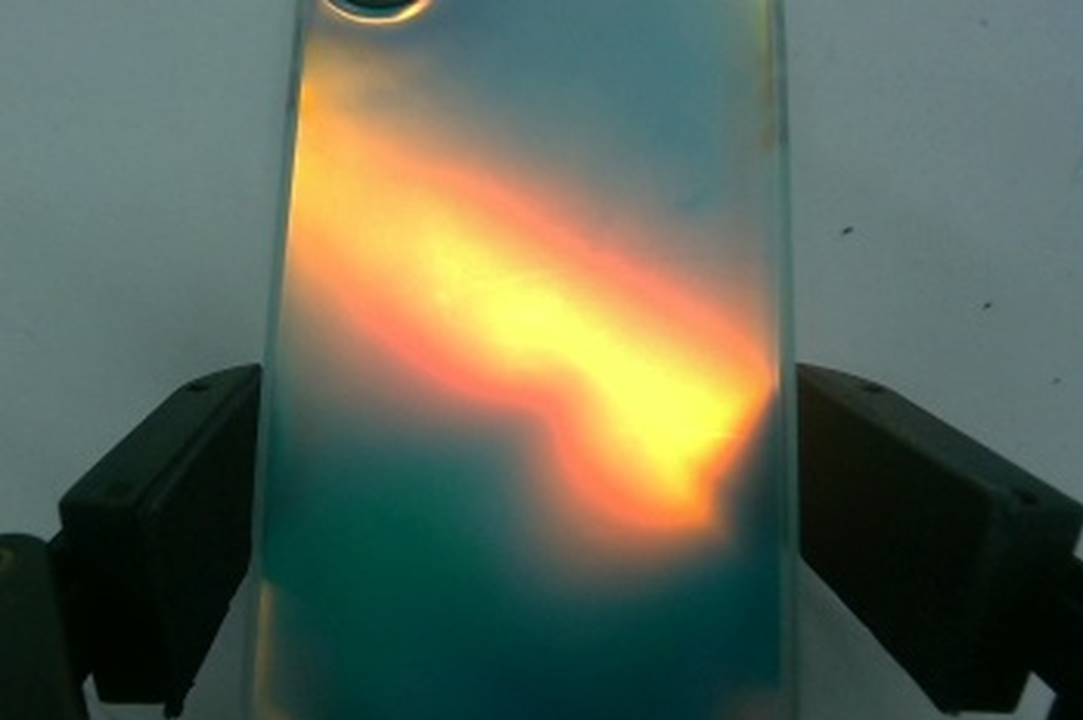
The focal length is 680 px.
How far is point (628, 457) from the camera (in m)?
0.082
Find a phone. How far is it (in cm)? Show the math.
Location: (522, 408)
Edge pixels: (265, 372), (792, 372)
Apparent size = 792 - 265 = 527 px
Actual size ≈ 6.7 cm
Distance from the camera = focal length × actual size / apparent size = 680 × 6.7 / 527 = 8.6 cm
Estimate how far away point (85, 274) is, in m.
0.110
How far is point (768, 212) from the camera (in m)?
0.088
